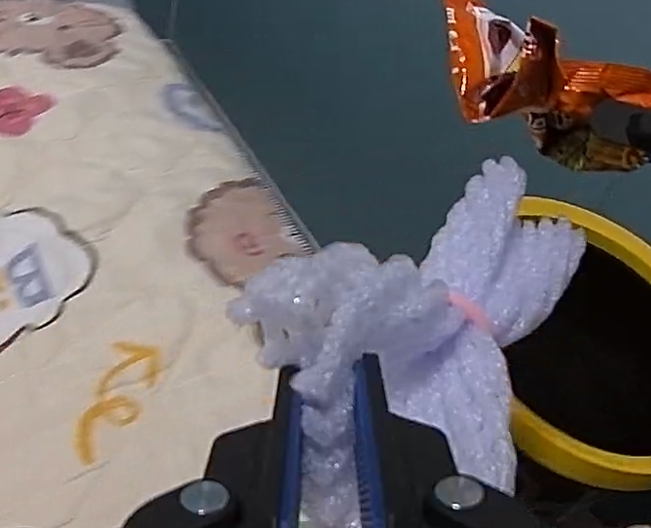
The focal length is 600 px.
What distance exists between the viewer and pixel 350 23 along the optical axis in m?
0.964

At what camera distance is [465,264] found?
158 mm

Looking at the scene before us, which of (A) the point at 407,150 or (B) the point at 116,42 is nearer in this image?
(B) the point at 116,42

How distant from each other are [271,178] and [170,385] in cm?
104.9

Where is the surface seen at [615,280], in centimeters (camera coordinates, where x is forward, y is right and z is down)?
(51.0, 26.9, 1.8)

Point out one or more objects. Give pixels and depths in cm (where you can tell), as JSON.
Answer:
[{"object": "crumpled orange snack bag", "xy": [527, 78], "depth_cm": 20.9}, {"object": "pale lilac foam net", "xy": [401, 301]}]

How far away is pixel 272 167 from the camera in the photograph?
1334 millimetres

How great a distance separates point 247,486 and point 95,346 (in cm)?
29.9

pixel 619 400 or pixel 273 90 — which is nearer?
pixel 619 400

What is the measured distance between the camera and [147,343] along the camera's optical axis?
357 mm

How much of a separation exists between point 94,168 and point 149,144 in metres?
0.056

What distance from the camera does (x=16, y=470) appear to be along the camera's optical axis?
0.926 feet

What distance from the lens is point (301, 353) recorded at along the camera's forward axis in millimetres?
127

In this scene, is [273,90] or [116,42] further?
[273,90]

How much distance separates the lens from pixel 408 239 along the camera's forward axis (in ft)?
3.150

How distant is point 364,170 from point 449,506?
0.972m

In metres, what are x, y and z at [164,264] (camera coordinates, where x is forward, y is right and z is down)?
(0.404, -0.111, 0.001)

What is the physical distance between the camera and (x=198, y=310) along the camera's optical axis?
0.381m
